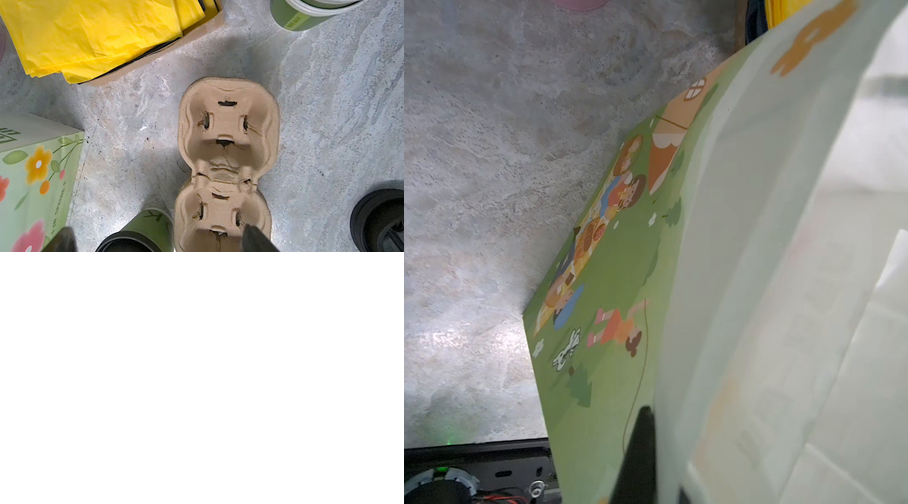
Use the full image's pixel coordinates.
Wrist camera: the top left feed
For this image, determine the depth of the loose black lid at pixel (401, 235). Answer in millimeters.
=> 322 mm
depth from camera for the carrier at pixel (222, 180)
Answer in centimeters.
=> 29.2 cm
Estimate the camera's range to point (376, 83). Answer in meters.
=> 0.338 m
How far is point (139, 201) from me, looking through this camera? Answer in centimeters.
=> 37.2 cm
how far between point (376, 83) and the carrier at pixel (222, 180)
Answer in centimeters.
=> 21.7 cm
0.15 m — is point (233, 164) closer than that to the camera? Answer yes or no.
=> no
